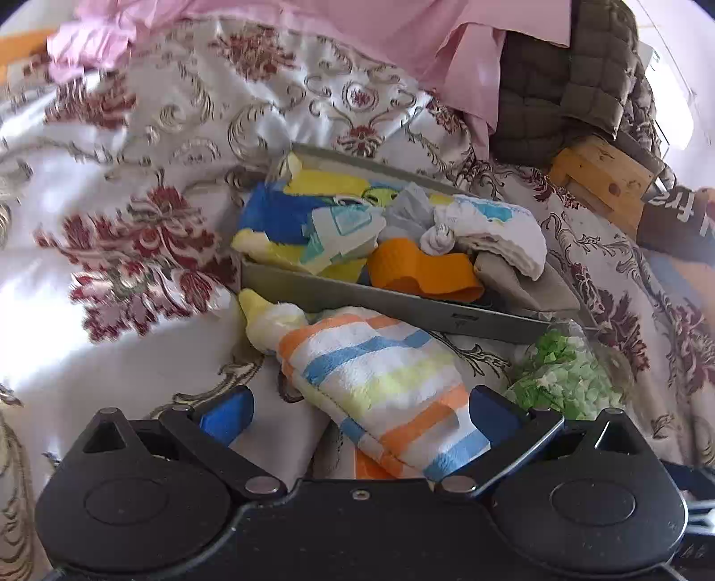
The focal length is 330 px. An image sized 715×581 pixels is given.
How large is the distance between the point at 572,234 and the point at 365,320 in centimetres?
40.9

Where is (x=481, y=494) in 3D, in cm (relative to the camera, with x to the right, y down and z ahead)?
(2.4, 3.7, 5.7)

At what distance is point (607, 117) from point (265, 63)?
2.091 feet

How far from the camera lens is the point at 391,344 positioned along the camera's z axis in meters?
0.178

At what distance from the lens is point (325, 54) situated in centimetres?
46.1

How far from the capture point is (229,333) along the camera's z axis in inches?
7.32

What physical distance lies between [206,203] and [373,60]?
50.0 centimetres

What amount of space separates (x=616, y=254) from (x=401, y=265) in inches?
16.15

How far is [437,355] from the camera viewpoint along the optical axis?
19.9cm

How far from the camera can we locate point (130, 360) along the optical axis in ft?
0.469

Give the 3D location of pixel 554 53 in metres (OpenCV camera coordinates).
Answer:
(0.435, -0.577, 0.491)

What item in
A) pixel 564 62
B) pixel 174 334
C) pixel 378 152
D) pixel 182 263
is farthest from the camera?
pixel 564 62

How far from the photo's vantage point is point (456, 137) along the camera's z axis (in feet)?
1.789

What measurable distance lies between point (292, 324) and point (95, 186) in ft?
0.757

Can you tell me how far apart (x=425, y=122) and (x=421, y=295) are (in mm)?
403

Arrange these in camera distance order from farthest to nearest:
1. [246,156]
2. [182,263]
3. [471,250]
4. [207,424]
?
[246,156]
[471,250]
[182,263]
[207,424]

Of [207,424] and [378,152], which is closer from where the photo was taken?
[207,424]

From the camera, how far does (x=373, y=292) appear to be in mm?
226

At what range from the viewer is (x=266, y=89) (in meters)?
0.389

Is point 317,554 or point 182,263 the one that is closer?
point 317,554

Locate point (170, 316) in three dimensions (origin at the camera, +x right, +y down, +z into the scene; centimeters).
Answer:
(-11.1, 0.4, 17.1)

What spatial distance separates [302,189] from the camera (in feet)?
1.173

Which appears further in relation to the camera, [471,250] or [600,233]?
[600,233]
